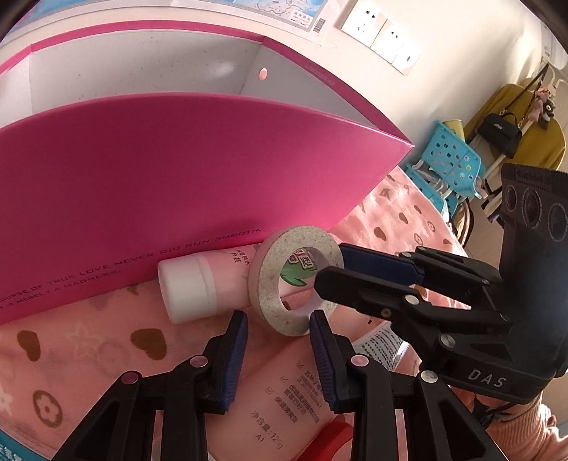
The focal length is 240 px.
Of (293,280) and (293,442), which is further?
(293,280)

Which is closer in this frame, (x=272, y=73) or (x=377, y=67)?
(x=272, y=73)

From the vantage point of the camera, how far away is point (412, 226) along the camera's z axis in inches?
11.43

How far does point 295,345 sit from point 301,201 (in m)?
0.078

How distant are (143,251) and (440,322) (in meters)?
0.133

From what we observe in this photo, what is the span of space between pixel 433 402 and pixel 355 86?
512 mm

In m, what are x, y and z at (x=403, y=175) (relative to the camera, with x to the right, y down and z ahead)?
(0.226, -0.109, 0.401)

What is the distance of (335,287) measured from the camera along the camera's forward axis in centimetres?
11.1

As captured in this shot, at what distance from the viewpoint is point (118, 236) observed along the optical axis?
0.246 feet

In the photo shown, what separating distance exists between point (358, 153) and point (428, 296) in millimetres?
180

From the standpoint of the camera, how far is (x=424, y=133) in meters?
0.664

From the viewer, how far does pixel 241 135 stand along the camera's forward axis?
0.070 m

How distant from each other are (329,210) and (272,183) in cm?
7.0

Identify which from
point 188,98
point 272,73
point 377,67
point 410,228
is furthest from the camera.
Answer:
point 377,67

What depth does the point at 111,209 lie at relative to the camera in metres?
0.063

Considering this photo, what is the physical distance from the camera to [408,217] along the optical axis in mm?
301

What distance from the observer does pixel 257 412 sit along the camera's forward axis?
74mm

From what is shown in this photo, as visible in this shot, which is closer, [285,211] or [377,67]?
[285,211]

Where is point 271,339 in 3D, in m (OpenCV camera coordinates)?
(-0.007, 0.063, 0.126)

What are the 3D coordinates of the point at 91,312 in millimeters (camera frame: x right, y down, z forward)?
(-104, 41, 90)

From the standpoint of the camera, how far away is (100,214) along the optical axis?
61 millimetres

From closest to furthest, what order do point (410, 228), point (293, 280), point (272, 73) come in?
1. point (293, 280)
2. point (272, 73)
3. point (410, 228)

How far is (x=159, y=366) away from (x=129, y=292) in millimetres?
45
